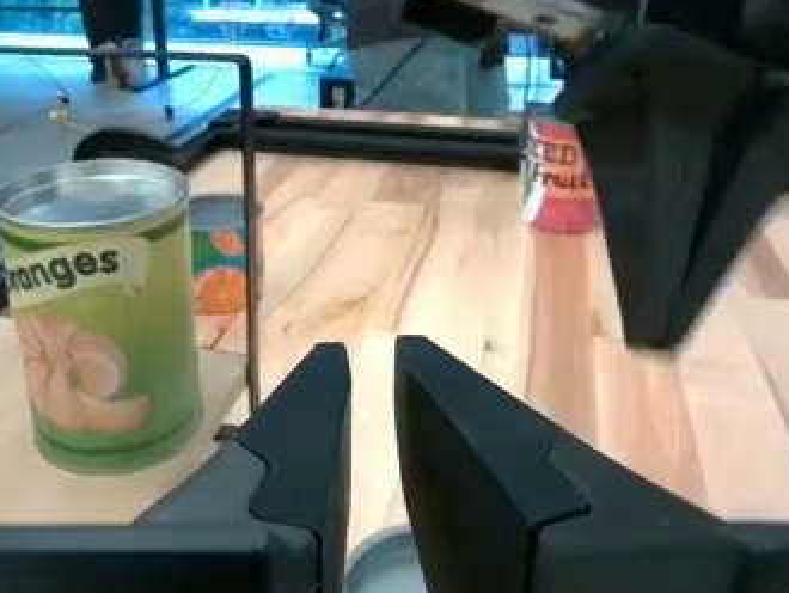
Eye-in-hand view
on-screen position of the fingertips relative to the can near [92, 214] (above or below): below
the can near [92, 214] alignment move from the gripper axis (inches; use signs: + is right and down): -3.1, 1.0
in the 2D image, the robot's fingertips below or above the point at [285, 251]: below
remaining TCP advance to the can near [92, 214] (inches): 6.1
